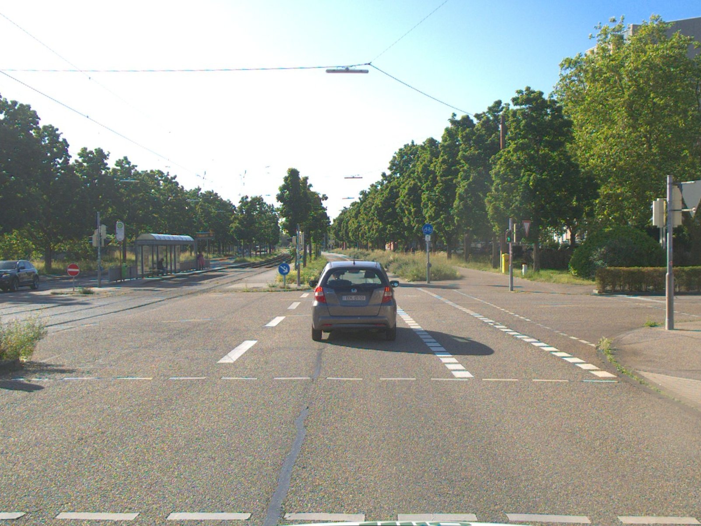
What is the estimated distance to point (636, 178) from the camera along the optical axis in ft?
147

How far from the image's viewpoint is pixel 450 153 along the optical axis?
65121 millimetres

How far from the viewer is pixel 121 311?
75.3ft

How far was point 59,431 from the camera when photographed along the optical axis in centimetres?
668

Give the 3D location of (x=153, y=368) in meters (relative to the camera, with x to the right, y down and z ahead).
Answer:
(-2.91, 1.49, 10.58)

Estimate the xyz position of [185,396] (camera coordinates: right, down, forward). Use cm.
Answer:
(-194, 150, 841)

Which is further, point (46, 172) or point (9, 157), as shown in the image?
point (46, 172)

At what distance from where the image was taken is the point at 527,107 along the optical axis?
42829 mm

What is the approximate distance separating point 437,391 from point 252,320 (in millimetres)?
11035

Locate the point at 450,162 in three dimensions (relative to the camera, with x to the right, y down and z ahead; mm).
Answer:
(9201, -8781, 64658)

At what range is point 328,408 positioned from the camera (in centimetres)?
762

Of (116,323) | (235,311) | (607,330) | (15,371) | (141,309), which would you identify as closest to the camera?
(15,371)

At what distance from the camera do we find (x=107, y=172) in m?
80.9

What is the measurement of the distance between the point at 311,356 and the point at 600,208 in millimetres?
38328

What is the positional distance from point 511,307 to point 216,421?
17.3 metres

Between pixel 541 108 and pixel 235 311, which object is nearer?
pixel 235 311

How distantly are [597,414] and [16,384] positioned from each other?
23.9 ft

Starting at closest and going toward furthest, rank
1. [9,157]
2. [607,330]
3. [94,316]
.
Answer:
1. [607,330]
2. [94,316]
3. [9,157]

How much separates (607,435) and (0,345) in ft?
27.8

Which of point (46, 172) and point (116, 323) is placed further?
point (46, 172)

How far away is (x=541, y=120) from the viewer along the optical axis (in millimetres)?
41561

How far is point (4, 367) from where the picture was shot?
10199 millimetres

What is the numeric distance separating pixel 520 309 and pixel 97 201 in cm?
6436
